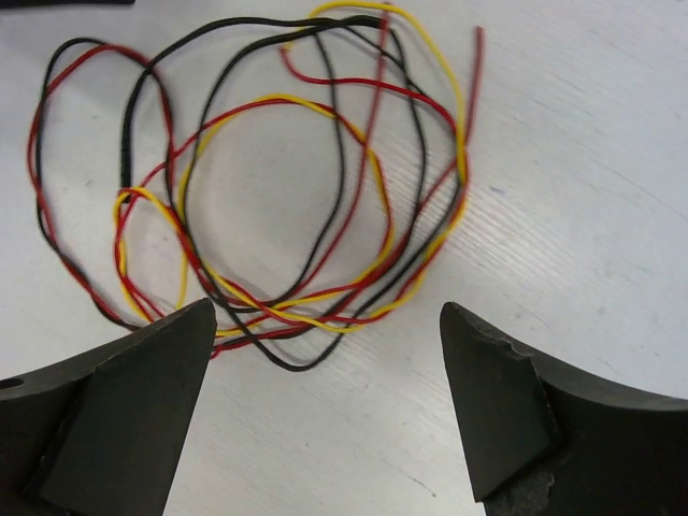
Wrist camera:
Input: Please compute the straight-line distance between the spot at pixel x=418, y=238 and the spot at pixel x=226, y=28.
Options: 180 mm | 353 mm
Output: 180 mm
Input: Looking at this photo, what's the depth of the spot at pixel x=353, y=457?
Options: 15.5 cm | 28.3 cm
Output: 28.3 cm
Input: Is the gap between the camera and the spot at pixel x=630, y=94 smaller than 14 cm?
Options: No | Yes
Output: No
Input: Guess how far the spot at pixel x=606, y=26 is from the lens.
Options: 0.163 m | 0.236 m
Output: 0.236 m
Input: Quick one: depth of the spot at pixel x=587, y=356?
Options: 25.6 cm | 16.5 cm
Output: 25.6 cm
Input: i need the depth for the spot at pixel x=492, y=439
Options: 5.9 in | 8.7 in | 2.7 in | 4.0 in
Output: 4.0 in
